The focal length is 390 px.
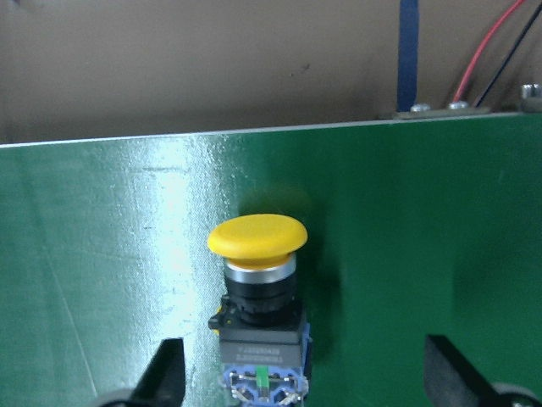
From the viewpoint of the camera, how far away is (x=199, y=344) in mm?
193

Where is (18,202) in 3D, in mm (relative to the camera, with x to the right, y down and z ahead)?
(-127, -1, 195)

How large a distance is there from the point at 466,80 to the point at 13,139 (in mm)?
284

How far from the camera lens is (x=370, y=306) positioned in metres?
0.17

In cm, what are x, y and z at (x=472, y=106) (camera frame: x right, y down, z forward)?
(10.8, -5.3, 21.4)

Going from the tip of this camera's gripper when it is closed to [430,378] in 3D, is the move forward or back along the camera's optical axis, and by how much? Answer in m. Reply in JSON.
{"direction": "back", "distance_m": 0.021}

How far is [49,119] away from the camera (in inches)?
10.10

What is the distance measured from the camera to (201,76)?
235 mm

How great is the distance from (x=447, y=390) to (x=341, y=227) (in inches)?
2.83

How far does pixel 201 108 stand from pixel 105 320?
13.0cm

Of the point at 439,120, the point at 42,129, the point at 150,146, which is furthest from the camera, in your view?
the point at 42,129

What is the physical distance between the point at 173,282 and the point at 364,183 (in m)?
0.10

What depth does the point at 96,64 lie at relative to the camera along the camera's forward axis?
244 millimetres

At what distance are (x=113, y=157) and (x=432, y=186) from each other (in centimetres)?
14.1

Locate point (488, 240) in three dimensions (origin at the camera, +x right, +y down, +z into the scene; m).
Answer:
(0.089, 0.015, 0.162)

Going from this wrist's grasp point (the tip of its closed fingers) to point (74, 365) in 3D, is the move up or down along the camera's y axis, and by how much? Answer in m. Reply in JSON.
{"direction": "down", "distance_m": 0.028}

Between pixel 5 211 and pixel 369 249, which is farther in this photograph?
pixel 5 211

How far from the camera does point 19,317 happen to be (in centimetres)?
20.9

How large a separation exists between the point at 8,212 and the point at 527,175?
23.8 centimetres

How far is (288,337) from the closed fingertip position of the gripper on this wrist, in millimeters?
11

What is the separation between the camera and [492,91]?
0.692 feet

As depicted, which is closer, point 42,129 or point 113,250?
point 113,250

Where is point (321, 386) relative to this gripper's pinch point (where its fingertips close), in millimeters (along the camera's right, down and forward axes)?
(11, 29, 26)

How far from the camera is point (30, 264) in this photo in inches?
7.92

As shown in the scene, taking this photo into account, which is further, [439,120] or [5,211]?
[5,211]

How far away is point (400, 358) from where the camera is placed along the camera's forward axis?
17.7 cm

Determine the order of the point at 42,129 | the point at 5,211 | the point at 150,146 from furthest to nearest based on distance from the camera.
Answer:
the point at 42,129
the point at 5,211
the point at 150,146
